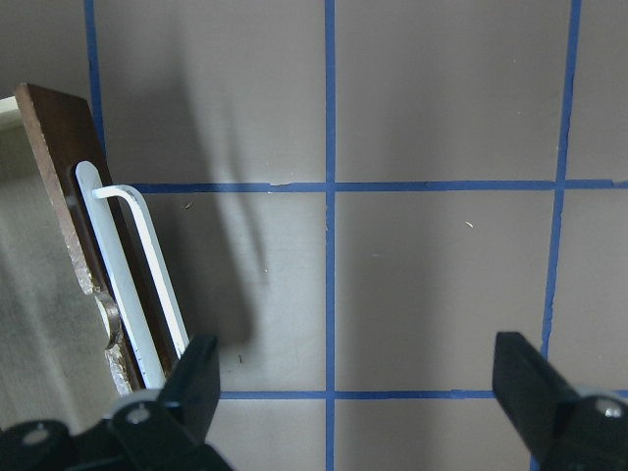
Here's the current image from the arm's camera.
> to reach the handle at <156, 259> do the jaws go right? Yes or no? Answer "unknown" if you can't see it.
No.
